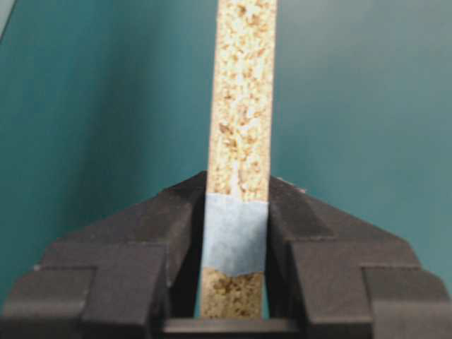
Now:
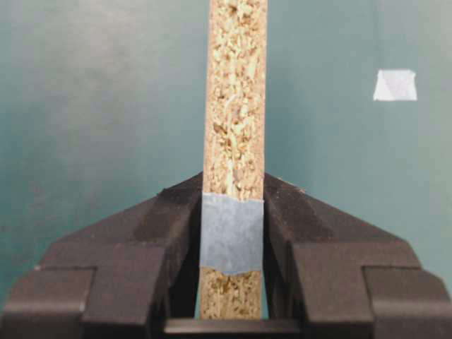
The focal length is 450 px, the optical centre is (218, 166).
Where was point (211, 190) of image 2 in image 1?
moved
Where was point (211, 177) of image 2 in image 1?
moved
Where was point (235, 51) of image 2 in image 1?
moved
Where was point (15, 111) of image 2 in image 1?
out of view
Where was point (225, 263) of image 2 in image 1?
moved
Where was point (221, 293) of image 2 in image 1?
moved
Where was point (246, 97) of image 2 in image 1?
moved
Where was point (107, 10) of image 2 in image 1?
out of view
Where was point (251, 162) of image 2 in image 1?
moved
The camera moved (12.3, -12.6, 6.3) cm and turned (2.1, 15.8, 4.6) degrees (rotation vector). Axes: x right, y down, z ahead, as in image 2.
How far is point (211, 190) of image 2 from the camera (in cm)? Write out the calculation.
Match in image 1: it moved, so can't triangulate
Estimated depth ~ 11.6 cm
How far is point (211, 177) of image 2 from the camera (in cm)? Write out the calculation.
Match in image 1: it moved, so can't triangulate
Estimated depth ~ 11.7 cm
